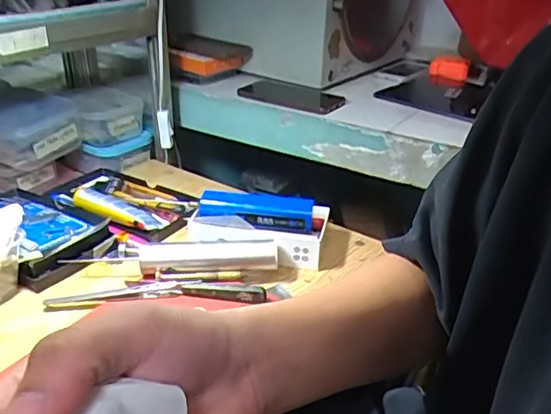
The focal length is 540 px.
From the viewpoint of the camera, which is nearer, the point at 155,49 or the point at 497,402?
the point at 497,402

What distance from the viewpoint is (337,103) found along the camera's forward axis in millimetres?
844

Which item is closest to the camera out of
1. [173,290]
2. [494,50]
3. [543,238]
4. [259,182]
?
[543,238]

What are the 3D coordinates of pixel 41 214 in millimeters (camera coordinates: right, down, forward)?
(-287, 10, 658)

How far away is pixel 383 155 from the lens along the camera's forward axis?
0.76 m

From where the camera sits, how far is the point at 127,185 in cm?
75.6

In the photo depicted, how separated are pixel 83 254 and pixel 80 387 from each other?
0.45m

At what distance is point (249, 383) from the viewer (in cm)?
25.0

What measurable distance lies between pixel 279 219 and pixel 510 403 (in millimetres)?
345

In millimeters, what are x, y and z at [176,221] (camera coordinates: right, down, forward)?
(-123, 18, 668)

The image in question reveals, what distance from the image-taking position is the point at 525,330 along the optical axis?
29.6 cm

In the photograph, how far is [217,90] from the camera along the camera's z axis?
0.90 metres

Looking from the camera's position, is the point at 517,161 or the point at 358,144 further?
the point at 358,144

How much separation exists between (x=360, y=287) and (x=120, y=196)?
44.2cm

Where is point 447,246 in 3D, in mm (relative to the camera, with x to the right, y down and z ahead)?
(115, 26, 358)

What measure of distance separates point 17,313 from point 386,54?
2.622 feet

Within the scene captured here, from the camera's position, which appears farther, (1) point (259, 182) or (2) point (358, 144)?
(1) point (259, 182)

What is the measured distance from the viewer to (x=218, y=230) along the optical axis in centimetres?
60.8

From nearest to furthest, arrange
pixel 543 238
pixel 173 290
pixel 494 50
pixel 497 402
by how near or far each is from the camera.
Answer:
pixel 543 238 < pixel 497 402 < pixel 173 290 < pixel 494 50

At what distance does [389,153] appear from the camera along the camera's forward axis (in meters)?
0.76

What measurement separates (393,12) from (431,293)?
0.78m

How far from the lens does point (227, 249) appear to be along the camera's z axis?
0.57m

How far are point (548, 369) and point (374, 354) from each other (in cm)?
9.9
